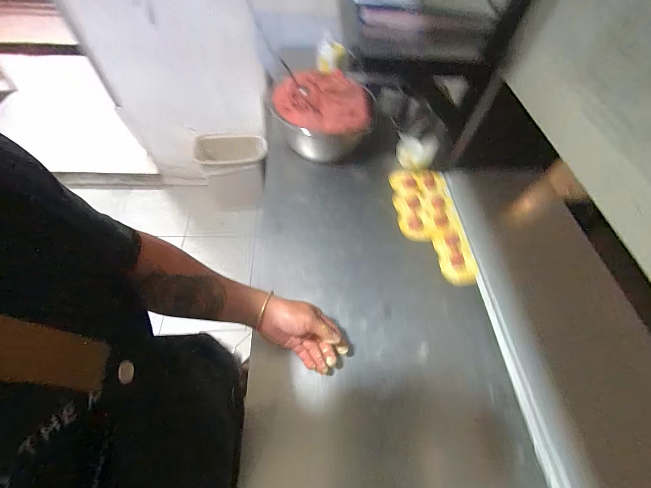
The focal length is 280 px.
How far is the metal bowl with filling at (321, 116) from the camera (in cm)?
75.7
